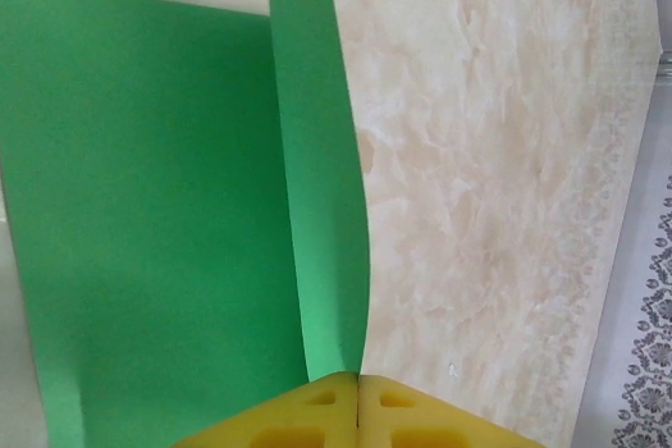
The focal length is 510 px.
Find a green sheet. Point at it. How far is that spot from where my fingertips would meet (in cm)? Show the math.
Where the fingertips would meet: at (358, 400), depth: about 9.4 cm
Green sheet: at (178, 158), depth: about 12.2 cm
Forward = object depth - fingertip depth = 12.2 - 9.4 = 2.8 cm
Right of the fingertips: about -4.3 cm
Down from the fingertips: about -4.8 cm
Total distance = sqrt(forward^2 + right^2 + down^2) = sqrt(2.8^2 + (-4.3)^2 + (-4.8)^2) = 7.0 cm
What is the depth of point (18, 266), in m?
0.098
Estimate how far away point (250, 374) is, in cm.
14.9
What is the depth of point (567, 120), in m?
0.387
